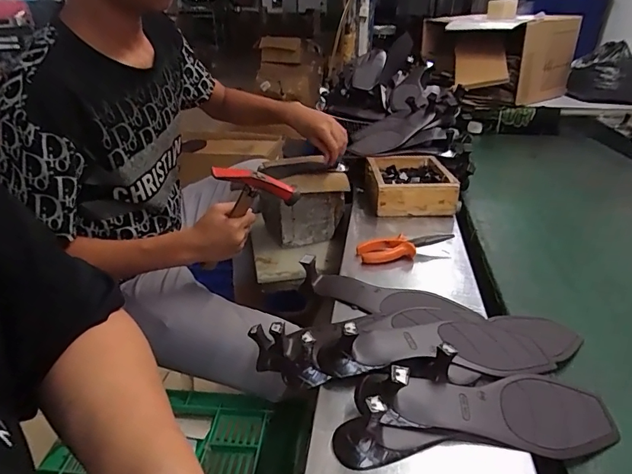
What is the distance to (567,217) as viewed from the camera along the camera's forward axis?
2.835 ft

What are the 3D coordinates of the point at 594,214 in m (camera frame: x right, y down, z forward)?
(0.563, -0.045, 0.876)

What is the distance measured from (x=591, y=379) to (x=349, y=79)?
1012 millimetres

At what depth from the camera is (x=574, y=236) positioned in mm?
785

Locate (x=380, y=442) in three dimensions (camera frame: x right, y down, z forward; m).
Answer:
(0.058, 0.182, 0.386)

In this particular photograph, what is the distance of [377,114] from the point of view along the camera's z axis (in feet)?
3.901

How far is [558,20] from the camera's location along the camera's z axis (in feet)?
5.162

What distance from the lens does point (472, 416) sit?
40.4 centimetres

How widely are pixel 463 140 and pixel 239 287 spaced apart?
23.07 inches

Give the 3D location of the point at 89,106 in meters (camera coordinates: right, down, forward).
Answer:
(-0.311, -0.179, 0.595)

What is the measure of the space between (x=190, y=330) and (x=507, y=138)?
1312 mm

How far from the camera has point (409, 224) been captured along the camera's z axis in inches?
31.58

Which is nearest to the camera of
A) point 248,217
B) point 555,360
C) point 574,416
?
point 574,416

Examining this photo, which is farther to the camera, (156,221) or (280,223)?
(280,223)

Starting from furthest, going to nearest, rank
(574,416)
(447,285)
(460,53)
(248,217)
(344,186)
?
(460,53), (344,186), (248,217), (447,285), (574,416)

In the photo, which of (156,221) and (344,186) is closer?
(156,221)

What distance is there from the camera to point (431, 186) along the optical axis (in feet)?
2.617

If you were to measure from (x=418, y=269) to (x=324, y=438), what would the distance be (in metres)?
0.339

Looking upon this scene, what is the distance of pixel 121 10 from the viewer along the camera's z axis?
62.3 cm

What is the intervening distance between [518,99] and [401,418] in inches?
60.18

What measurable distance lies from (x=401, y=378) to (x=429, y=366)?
82mm

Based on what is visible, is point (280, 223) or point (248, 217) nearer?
point (248, 217)

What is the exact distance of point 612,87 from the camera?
1.618m
